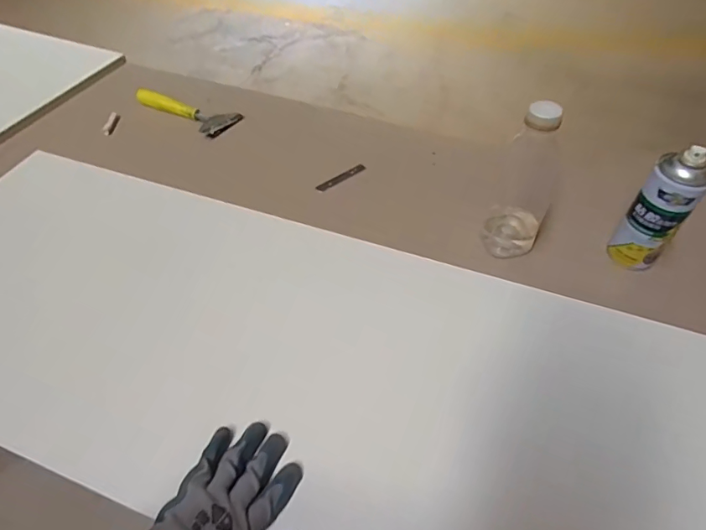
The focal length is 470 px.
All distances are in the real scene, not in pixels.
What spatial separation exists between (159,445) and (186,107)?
2.335 feet

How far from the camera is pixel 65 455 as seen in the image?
0.894 m

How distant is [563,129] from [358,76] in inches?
46.81

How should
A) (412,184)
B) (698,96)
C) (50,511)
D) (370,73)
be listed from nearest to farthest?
(412,184) → (50,511) → (698,96) → (370,73)

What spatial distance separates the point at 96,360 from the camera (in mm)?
932

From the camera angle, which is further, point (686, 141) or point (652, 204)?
point (686, 141)

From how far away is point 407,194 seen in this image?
2.665 ft

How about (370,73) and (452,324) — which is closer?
(452,324)

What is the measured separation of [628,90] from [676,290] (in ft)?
6.776

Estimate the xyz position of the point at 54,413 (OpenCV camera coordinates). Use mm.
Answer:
(-561, 279, 886)

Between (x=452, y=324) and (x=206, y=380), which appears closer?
(x=452, y=324)

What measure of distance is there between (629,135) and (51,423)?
108.75 inches

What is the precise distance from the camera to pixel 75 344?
0.894m

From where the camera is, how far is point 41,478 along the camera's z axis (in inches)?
54.01

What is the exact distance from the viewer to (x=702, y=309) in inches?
32.06

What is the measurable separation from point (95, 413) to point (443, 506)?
0.720 meters

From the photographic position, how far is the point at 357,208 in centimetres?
78.4

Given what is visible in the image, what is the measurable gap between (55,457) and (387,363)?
67.8 cm

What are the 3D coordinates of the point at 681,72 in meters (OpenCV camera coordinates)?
(1.605, -0.941, 2.308)

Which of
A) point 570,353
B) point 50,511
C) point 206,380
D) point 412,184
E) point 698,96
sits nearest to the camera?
point 570,353

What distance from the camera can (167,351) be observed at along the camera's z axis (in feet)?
3.408

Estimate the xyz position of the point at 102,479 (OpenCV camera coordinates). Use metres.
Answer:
(-0.500, 0.428, 0.944)

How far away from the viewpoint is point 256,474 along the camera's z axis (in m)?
0.461
